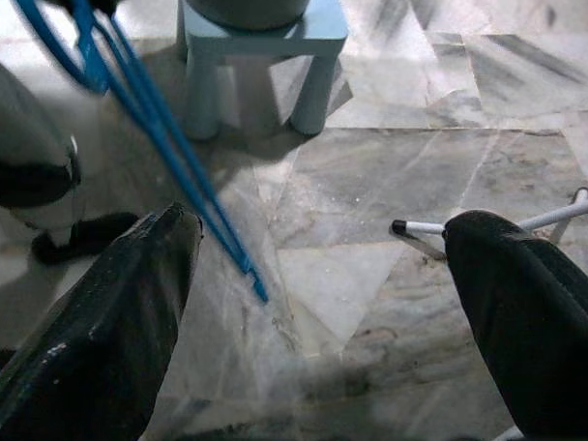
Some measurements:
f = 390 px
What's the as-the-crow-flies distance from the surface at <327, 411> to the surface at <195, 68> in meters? approx. 0.696 m
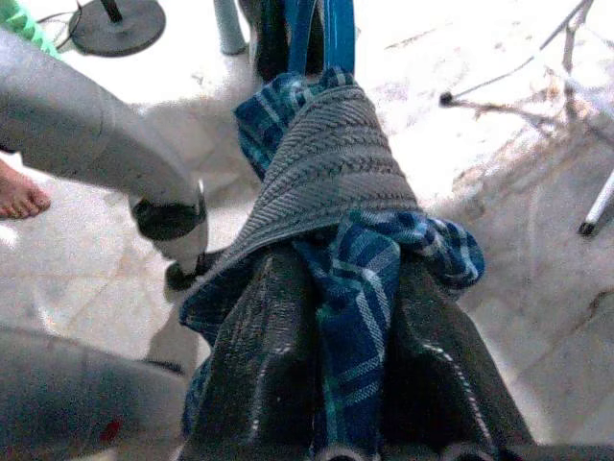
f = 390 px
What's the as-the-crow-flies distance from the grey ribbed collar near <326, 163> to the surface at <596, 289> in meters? approx. 1.023 m
